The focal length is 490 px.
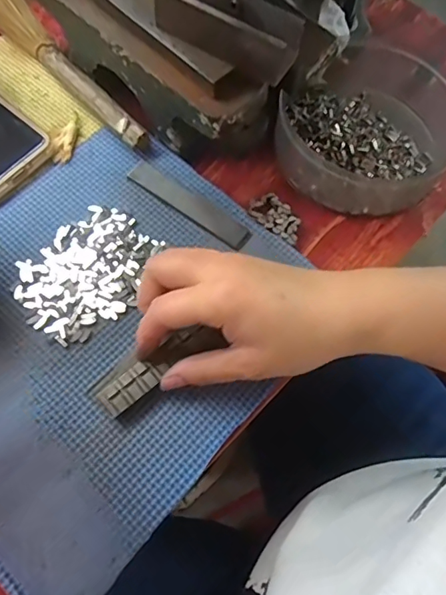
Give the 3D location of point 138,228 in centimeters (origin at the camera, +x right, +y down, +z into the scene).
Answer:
(-6.1, -5.0, 35.7)

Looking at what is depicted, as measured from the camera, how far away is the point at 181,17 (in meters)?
0.311

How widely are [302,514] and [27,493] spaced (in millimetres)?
191

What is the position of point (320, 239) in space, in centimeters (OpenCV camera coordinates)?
(7.3, -4.4, 37.8)

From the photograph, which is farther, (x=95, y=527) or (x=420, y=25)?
(x=420, y=25)

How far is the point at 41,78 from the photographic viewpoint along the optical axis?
409mm

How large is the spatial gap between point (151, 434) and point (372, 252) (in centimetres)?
20.9

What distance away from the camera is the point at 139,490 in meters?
0.285

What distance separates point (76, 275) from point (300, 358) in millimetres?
164

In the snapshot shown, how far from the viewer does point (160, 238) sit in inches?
13.96

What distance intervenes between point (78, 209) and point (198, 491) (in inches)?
30.58

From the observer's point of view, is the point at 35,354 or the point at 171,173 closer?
the point at 35,354

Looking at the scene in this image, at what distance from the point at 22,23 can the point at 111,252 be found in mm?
227

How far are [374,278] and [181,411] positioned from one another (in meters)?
0.141

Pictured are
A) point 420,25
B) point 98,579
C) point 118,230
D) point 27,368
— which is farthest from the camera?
point 420,25

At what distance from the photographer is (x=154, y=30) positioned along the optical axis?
0.328m

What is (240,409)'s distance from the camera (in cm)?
30.7

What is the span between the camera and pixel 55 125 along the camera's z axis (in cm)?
38.8

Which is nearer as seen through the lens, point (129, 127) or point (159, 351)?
point (159, 351)

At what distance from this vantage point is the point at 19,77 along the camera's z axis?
0.408 meters

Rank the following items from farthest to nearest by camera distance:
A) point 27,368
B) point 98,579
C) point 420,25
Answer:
point 420,25 → point 27,368 → point 98,579

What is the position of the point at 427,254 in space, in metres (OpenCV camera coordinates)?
(0.538, -0.111, 1.317)

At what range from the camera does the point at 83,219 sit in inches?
14.00
